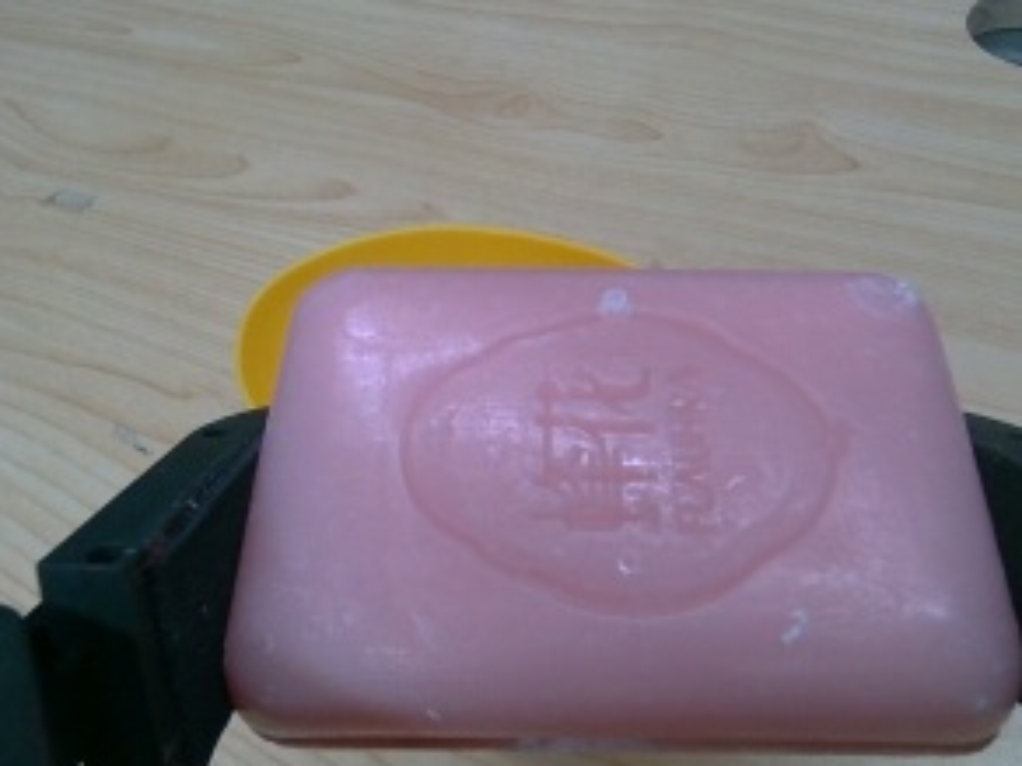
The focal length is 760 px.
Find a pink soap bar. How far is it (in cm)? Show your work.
Pixel: (621, 526)
Opposite edges: (255, 505), (986, 512)
Span in pixels = √((986 - 255)² + (512 - 505)²) = 731 px
Real span ≈ 7.3 cm
Distance from the camera = focal length × real span / span in pixels = 760 × 7.3 / 731 = 7.6 cm
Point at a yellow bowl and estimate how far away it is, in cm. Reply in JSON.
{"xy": [446, 246], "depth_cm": 18.1}
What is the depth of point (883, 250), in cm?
23.1
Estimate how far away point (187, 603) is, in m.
0.07
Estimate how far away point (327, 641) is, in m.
0.07
